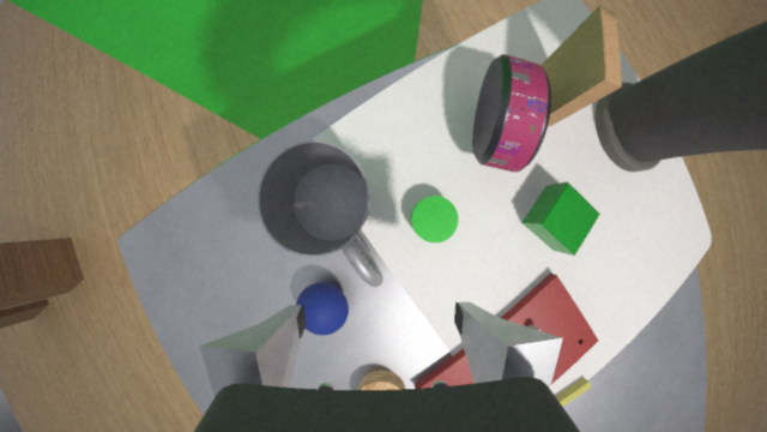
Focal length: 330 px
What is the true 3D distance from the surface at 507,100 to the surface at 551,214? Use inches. 3.8
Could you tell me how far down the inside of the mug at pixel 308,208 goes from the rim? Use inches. 2.6
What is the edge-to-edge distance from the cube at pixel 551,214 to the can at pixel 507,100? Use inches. 1.4
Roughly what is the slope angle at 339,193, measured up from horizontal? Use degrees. 0
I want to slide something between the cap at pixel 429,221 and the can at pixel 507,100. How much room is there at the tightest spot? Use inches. 1.4
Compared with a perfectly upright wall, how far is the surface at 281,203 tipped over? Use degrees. 4
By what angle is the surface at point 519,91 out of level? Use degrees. 0
